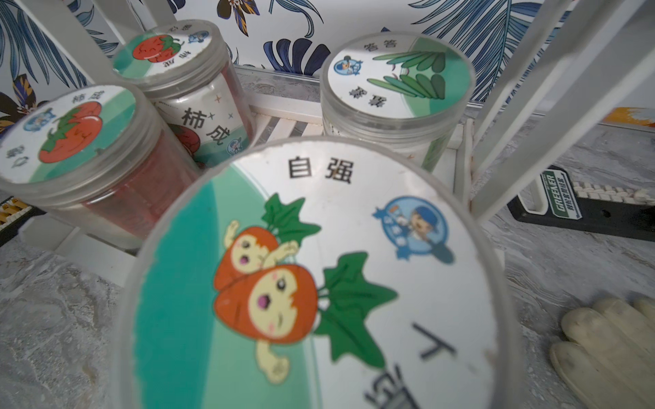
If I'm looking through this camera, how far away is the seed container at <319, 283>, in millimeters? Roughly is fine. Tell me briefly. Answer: The camera is 64 millimeters from the seed container at <319, 283>.
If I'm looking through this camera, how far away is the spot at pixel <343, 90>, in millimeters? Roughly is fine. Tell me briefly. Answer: The camera is 127 millimeters from the spot at pixel <343, 90>.
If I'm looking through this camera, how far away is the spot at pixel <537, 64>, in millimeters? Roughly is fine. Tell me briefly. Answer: The camera is 117 millimeters from the spot at pixel <537, 64>.
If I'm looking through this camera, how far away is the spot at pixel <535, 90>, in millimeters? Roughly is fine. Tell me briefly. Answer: The camera is 117 millimeters from the spot at pixel <535, 90>.
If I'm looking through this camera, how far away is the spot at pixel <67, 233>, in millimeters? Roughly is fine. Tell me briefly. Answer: The camera is 182 millimeters from the spot at pixel <67, 233>.
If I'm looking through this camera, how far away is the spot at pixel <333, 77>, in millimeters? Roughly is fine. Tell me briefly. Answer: The camera is 134 millimeters from the spot at pixel <333, 77>.
